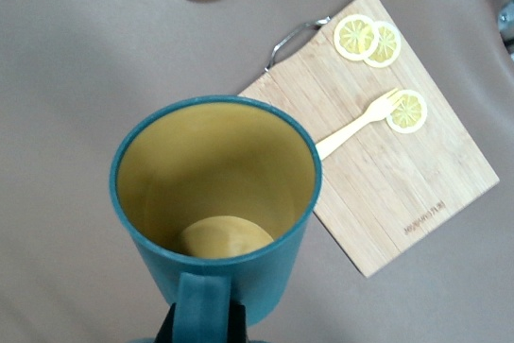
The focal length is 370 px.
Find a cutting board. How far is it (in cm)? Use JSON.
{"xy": [393, 186], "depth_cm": 52.8}
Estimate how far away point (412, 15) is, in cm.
50.2
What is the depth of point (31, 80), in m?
0.511
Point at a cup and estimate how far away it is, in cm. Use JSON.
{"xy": [214, 178], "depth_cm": 19.4}
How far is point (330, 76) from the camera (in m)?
0.500
